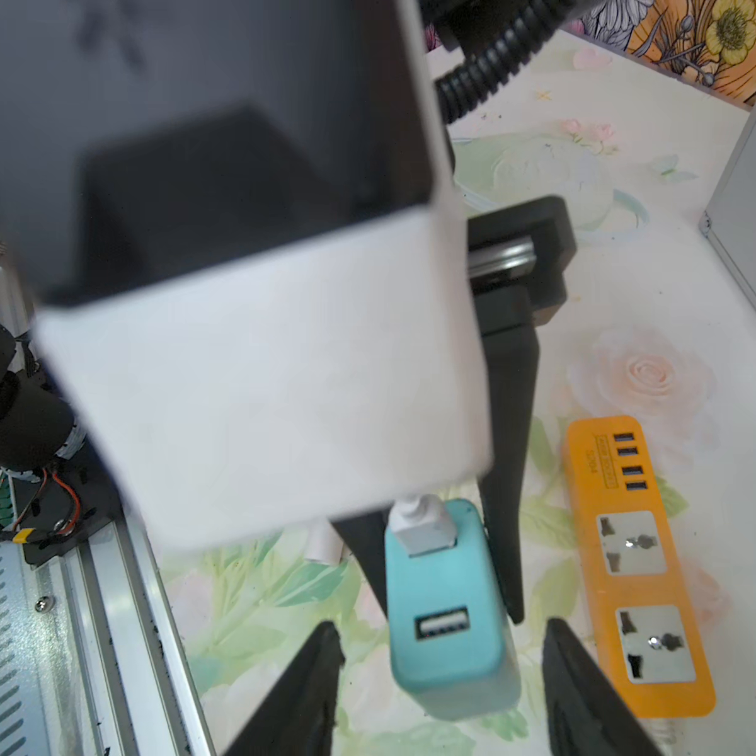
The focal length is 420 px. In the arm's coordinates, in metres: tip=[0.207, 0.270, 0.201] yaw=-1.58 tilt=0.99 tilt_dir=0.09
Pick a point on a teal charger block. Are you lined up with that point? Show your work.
Teal charger block: at (448, 620)
Spot straight below the gripper: (442, 636)
Gap right in the image ≈ 0.002 m
Gap up in the image ≈ 0.003 m
Image right, in the arm's axes = (cos(yaw), sin(yaw)) = (cos(-1.58), sin(-1.58)) = (-0.009, -1.000)
Image up, in the arm's axes = (-sin(yaw), cos(yaw)) = (1.000, -0.009)
Move = gap right × image right + gap up × image up = 0.002 × (-0.009, -1.000) + 0.003 × (1.000, -0.009) = (0.003, -0.002) m
Target = tip + move = (0.207, 0.270) + (0.003, -0.002) = (0.210, 0.268) m
Length of the move = √(0.003² + (-0.002)²) = 0.004 m
Lined up (within 0.02 m)? 0.004 < 0.02, so yes
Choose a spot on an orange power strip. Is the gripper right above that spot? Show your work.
Orange power strip: at (641, 612)
Spot straight below the gripper: (442, 636)
Gap right in the image ≈ 0.089 m
Gap up in the image ≈ 0.017 m
Image right, in the arm's axes = (cos(yaw), sin(yaw)) = (cos(-1.58), sin(-1.58)) = (-0.009, -1.000)
Image up, in the arm's axes = (-sin(yaw), cos(yaw)) = (1.000, -0.009)
Move = gap right × image right + gap up × image up = 0.089 × (-0.009, -1.000) + 0.017 × (1.000, -0.009) = (0.016, -0.089) m
Target = tip + move = (0.207, 0.270) + (0.016, -0.089) = (0.223, 0.181) m
Length of the move = √(0.016² + (-0.089)²) = 0.090 m
Lined up (within 0.02 m)? 0.090 ≥ 0.02, so no
